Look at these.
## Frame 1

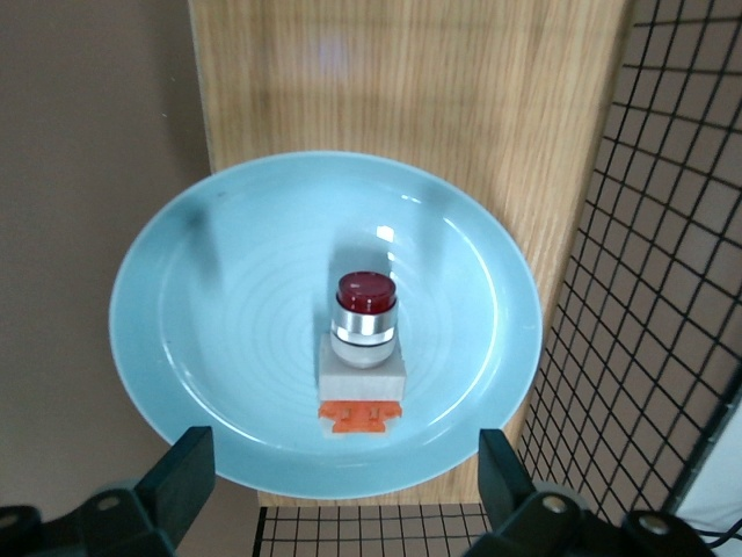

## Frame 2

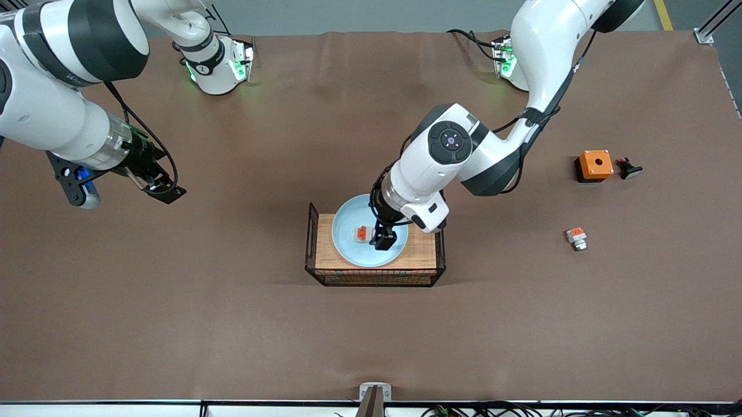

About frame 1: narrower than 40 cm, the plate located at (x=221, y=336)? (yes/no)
yes
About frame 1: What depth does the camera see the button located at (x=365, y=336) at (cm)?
I'd estimate 17.8 cm.
